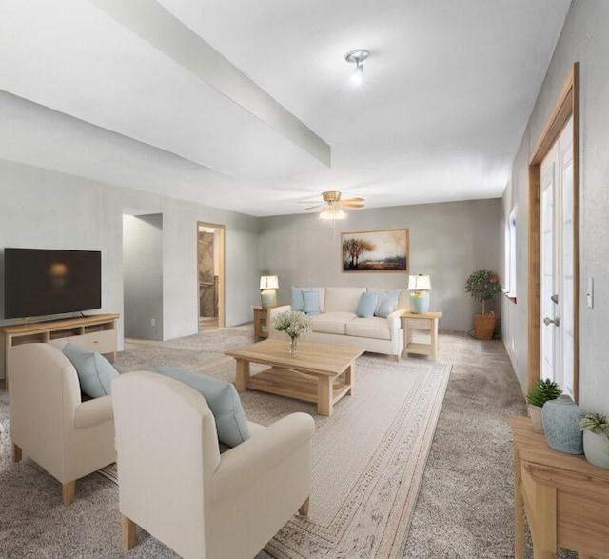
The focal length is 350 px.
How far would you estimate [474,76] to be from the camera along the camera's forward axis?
7.64 feet

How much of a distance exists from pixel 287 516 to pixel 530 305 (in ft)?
8.08

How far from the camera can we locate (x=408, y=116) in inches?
116

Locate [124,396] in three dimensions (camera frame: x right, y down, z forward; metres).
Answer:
(-0.73, 0.47, 1.42)

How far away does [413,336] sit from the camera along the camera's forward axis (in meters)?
6.24

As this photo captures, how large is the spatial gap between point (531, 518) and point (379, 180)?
4460 millimetres

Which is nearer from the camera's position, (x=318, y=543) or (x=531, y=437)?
(x=531, y=437)

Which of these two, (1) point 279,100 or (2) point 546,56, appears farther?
(1) point 279,100

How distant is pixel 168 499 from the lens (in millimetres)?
1317

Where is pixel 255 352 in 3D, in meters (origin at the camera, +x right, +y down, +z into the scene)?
(-0.49, 0.73, 3.52)

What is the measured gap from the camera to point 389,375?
4.03 m

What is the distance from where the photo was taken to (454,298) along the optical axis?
6766 millimetres

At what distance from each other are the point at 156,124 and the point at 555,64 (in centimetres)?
258

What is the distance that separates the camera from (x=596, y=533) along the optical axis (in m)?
0.99

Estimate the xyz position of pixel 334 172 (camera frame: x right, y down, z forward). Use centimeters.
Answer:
(39, -139, 461)

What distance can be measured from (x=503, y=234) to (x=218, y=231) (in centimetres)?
541

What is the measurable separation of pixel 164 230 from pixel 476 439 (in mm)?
5385

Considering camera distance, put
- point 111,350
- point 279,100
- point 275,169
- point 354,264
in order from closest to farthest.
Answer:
1. point 279,100
2. point 275,169
3. point 111,350
4. point 354,264

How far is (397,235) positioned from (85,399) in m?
6.20

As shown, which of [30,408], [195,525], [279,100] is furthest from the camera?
[279,100]

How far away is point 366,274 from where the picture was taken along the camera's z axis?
7.48 m

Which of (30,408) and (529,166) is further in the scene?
(529,166)

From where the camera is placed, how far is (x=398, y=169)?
4523 mm
